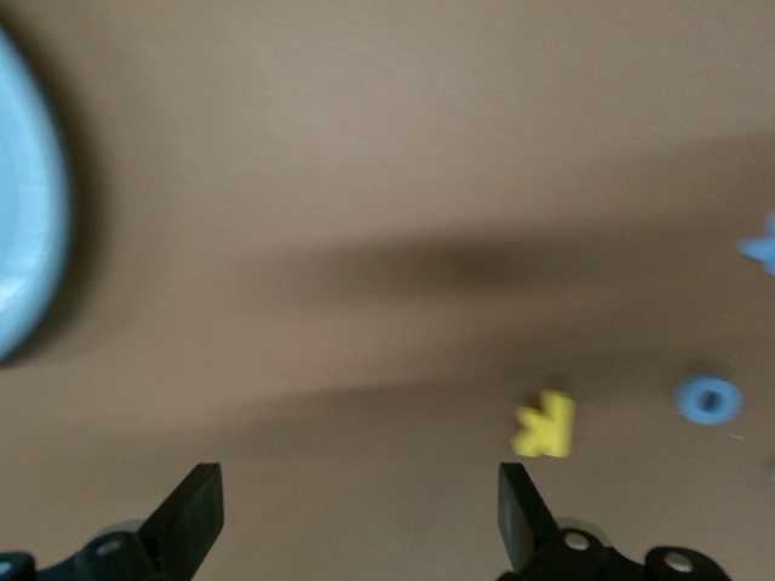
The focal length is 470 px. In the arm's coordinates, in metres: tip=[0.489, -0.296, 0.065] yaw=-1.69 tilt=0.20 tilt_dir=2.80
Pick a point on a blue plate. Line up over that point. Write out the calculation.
Blue plate: pixel (33, 178)
Going straight down, the gripper lands at: (376, 381)
Error right in the image: about -0.144 m
Error up in the image: about 0.101 m
Image right, in the arm's axes = (cos(yaw), sin(yaw)) = (cos(-1.69), sin(-1.69)) = (-0.119, -0.993)
Image up, in the arm's axes = (-sin(yaw), cos(yaw)) = (0.993, -0.119)
Move = error right * image right + error up * image up = -0.144 * (-0.119, -0.993) + 0.101 * (0.993, -0.119) = (0.117, 0.131) m
Goal = tip + move = (0.489, -0.296) + (0.117, 0.131) = (0.606, -0.165) m
Length of the move = sqrt(0.117^2 + 0.131^2) = 0.176 m
Lined up already (within 0.02 m)? 0.176 >= 0.02, so no
